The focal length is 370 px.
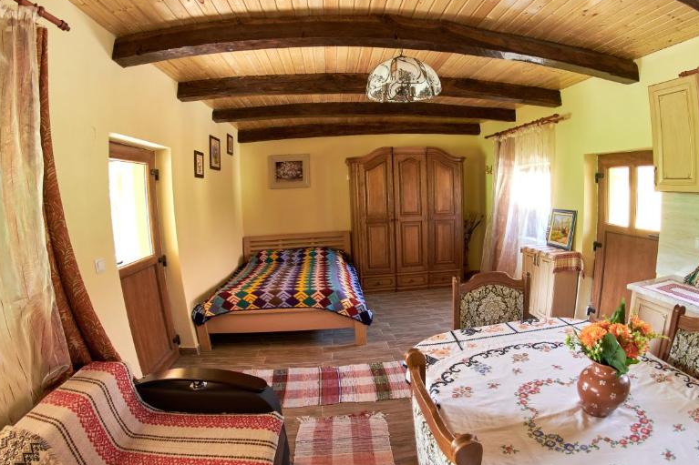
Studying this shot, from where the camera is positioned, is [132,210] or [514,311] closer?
[514,311]

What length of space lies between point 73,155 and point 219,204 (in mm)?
2379

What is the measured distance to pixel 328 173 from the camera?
5.43 m

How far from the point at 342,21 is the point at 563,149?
8.61 ft

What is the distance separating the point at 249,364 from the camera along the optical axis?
3136mm

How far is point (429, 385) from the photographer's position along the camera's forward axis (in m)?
1.35

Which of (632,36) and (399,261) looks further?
(399,261)

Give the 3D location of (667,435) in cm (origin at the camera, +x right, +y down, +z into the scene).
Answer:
(91, 58, 96)

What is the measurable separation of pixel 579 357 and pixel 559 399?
0.37 meters

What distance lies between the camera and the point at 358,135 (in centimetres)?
528

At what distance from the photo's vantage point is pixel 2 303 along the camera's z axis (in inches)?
56.3

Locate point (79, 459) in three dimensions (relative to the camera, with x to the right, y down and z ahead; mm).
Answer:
(-902, 771, 1333)

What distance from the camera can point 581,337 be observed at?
3.69ft

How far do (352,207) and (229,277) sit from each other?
177 centimetres

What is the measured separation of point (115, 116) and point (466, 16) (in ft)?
7.10

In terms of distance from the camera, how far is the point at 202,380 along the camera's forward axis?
172cm

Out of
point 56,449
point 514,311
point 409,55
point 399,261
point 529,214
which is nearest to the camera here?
point 56,449

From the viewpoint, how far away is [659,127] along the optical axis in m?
2.23

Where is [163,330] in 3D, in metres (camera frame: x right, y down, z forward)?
(-1.51, 0.82, 3.21)

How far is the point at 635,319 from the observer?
3.61 feet

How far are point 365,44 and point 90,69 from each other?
1.49m

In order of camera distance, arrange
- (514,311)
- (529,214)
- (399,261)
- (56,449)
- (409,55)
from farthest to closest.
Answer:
(399,261) → (529,214) → (409,55) → (514,311) → (56,449)

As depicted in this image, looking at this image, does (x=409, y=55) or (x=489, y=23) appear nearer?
(x=489, y=23)
